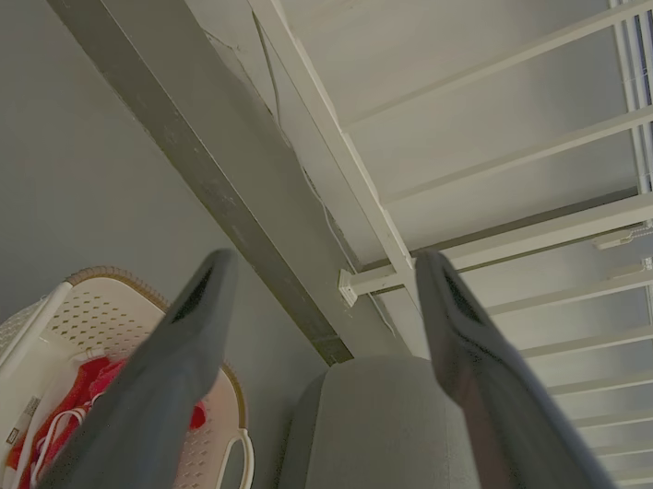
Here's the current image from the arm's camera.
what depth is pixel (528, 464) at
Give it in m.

About 0.063 m.

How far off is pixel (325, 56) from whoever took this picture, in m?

About 0.998 m.

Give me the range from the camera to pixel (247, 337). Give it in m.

About 0.820 m.

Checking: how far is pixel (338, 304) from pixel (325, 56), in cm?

About 56.2 cm.

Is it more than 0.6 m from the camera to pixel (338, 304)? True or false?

True.

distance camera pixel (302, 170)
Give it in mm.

About 1090 mm.

